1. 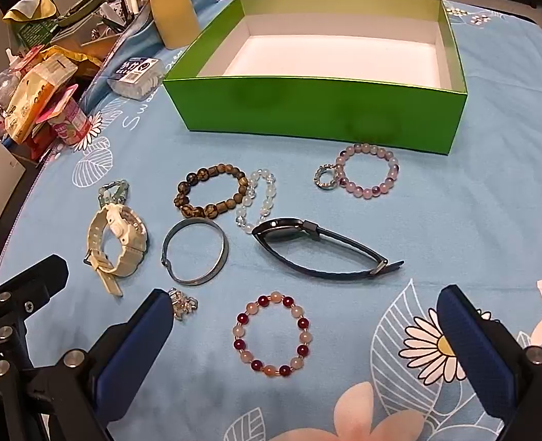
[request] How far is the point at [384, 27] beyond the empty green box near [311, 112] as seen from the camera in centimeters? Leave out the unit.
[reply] 7.6
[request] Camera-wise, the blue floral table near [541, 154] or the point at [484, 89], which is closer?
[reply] blue floral table near [541, 154]
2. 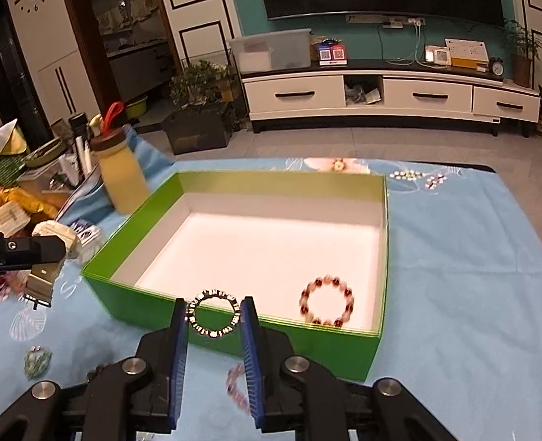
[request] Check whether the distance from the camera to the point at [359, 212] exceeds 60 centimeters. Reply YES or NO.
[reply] NO
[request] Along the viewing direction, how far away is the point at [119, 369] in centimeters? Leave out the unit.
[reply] 6.9
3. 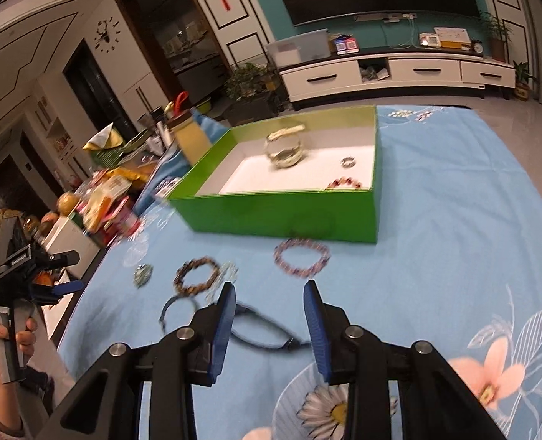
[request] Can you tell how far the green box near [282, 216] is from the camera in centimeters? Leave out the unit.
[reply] 25.2
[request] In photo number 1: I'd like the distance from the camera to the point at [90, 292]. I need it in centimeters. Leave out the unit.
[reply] 26.2
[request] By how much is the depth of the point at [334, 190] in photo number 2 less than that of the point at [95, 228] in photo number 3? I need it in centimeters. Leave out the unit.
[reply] 7.7
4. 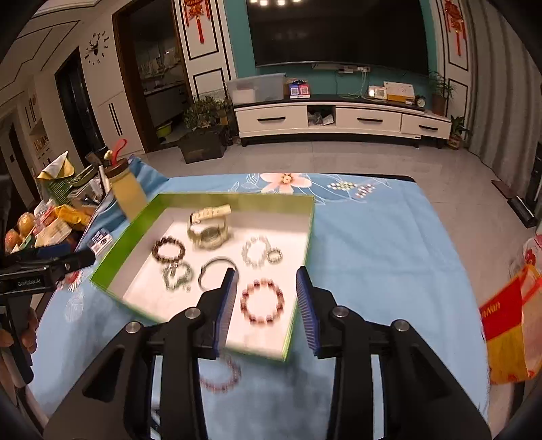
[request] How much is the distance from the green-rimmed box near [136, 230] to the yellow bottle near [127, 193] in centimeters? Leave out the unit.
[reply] 14.7
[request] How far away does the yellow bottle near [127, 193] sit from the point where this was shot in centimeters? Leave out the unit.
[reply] 38.0
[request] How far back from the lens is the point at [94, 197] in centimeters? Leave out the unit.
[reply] 43.0
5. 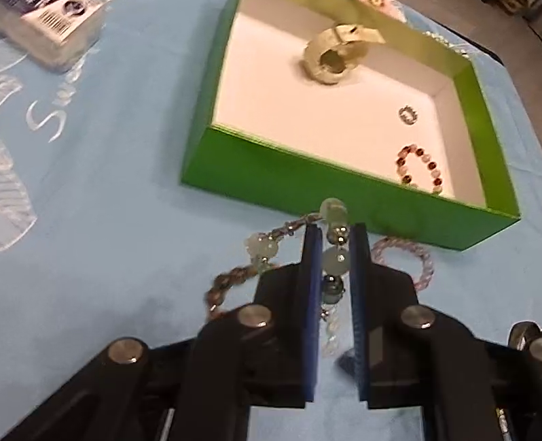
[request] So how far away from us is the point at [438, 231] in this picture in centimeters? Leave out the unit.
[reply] 33.2
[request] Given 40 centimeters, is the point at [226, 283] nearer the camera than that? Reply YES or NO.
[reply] YES
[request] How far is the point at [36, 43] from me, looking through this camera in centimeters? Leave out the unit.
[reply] 25.1
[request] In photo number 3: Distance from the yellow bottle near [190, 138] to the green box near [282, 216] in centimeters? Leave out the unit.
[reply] 35.9
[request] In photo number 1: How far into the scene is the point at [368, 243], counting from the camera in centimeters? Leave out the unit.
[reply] 23.0
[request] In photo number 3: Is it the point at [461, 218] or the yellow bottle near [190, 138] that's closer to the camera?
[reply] point at [461, 218]
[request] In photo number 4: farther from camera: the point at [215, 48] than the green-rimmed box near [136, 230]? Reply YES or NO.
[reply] YES
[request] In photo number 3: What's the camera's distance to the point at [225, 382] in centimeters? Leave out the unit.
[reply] 17.9
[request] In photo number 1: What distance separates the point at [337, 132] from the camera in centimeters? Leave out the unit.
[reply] 27.3
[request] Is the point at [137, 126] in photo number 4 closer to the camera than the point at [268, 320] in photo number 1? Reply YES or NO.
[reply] NO
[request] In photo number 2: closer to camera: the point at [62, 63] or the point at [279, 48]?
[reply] point at [279, 48]
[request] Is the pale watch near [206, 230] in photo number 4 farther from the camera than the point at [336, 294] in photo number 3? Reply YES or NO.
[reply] YES
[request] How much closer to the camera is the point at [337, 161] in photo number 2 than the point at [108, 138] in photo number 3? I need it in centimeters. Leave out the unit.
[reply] 9.5
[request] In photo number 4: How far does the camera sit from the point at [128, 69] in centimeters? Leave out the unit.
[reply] 159.0
